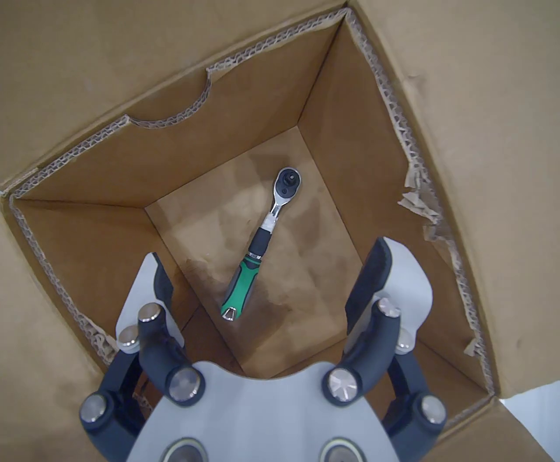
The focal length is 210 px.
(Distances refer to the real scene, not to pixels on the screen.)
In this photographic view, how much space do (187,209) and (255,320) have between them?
0.555ft

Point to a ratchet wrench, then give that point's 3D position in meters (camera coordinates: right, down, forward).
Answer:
(260,246), at (-0.016, 0.024, 0.254)

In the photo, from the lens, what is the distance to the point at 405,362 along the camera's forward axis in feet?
0.244

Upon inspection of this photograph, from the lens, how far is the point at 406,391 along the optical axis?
2.71 inches

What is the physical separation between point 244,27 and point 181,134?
0.080 meters

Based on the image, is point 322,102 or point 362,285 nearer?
point 362,285

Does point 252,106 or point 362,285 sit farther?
point 252,106

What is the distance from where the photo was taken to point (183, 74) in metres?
0.105

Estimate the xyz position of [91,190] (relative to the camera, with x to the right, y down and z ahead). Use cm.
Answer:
(-13.9, -2.8, 15.7)

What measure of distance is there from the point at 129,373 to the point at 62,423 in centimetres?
11.0

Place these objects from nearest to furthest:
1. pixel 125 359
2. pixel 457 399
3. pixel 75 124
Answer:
pixel 125 359 < pixel 75 124 < pixel 457 399

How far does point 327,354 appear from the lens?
0.906 ft

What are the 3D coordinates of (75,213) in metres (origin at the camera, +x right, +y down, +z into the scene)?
(-0.150, -0.010, 0.155)

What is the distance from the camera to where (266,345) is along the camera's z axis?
11.24 inches

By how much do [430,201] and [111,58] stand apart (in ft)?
0.613

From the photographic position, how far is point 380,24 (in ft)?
0.352

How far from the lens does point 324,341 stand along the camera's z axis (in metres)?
0.288

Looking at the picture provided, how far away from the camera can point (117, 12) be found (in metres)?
0.085

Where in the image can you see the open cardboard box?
[262, 100]
